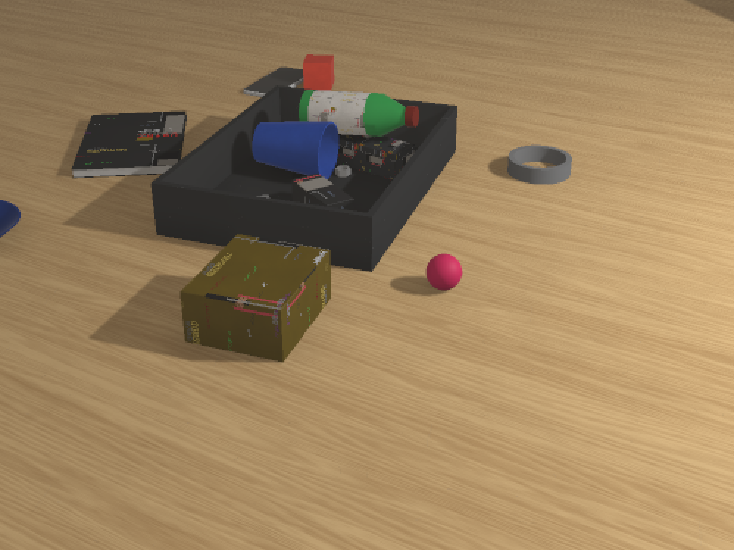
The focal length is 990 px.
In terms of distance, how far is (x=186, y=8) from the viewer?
2296 millimetres

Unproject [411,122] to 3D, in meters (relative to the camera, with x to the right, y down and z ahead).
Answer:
(0.063, -0.218, 1.418)

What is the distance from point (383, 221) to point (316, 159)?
8.42 inches

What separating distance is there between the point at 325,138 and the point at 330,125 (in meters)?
0.031

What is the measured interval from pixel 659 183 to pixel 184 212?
0.679 meters

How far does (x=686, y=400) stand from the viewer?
990 mm

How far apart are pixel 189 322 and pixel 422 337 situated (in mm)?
254

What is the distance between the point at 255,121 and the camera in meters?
1.512

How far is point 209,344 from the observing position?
1.068 m

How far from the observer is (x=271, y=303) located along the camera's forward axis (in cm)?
102.3

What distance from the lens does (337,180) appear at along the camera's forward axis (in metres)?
1.441

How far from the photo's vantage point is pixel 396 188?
125.6cm

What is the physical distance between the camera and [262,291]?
1044 mm

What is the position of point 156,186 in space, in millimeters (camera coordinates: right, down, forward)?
(-270, -114, 1260)

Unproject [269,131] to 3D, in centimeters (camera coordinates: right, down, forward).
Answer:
(-14.0, -20.7, 142.2)

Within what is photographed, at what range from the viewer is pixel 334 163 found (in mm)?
1463
